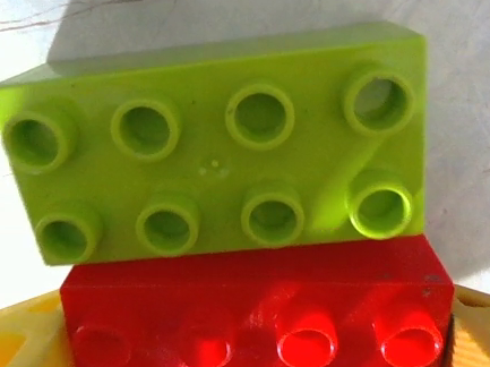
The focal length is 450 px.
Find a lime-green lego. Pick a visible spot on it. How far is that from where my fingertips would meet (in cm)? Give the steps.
Where the fingertips would meet: pixel (259, 308), depth ≈ 9.3 cm
Lime-green lego: pixel (284, 139), depth ≈ 6.4 cm
Forward = object depth − fingertip depth = 6.4 − 9.3 = -2.9 cm
Right of the fingertips ≈ 0.3 cm
Down from the fingertips ≈ -3.5 cm
Straight-line distance = √(forward² + right² + down²) = √((-2.9)² + 0.3² + (-3.5)²) = 4.6 cm
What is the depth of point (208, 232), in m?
0.069
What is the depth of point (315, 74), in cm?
6.1
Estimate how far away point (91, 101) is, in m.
0.063
